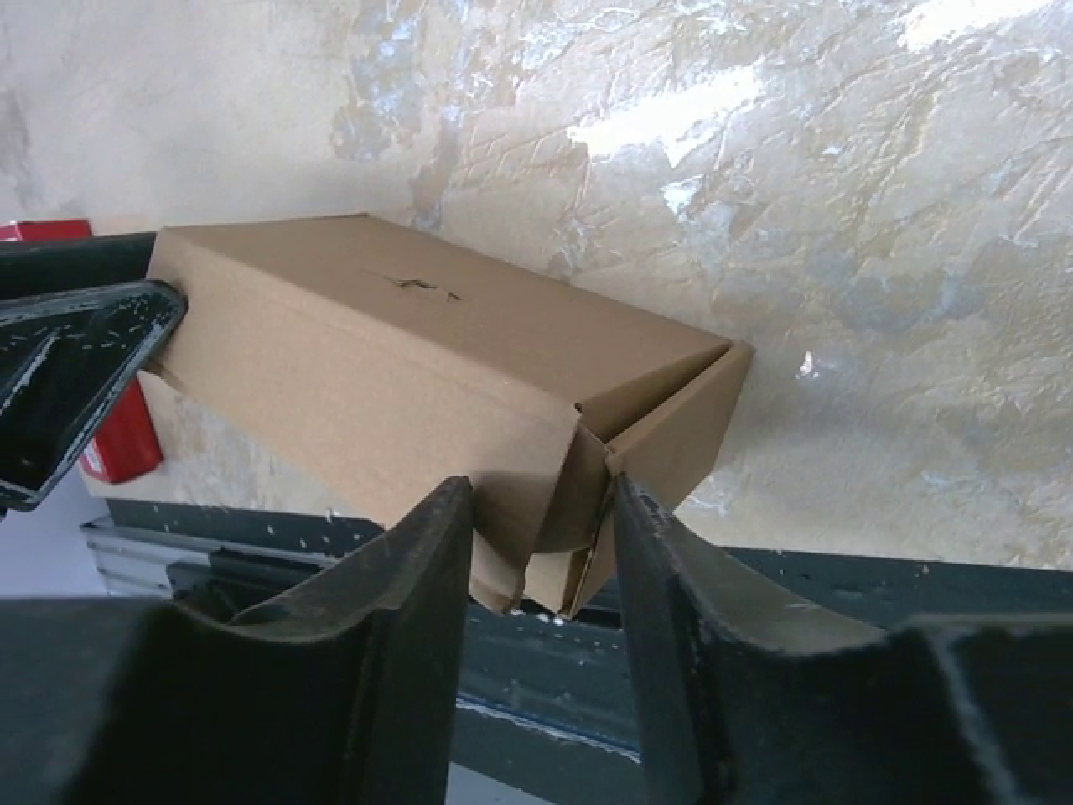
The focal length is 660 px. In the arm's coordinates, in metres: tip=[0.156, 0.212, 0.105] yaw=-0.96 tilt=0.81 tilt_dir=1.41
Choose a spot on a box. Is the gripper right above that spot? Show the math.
Box: at (393, 359)
Where the gripper would land: (543, 492)
Error right in the picture ≈ -0.044 m
Error up in the picture ≈ 0.024 m
Picture right, in the arm's axes = (cos(yaw), sin(yaw)) = (cos(-0.96), sin(-0.96)) = (0.574, -0.819)
Picture up, in the arm's axes = (-sin(yaw), cos(yaw)) = (0.819, 0.574)
Move = error right × picture right + error up × picture up = -0.044 × (0.574, -0.819) + 0.024 × (0.819, 0.574) = (-0.006, 0.050) m
Target = tip + move = (0.156, 0.212) + (-0.006, 0.050) = (0.150, 0.262) m
Length of the move = √((-0.006)² + 0.050²) = 0.050 m
Lined up (within 0.02 m)? 0.050 ≥ 0.02, so no
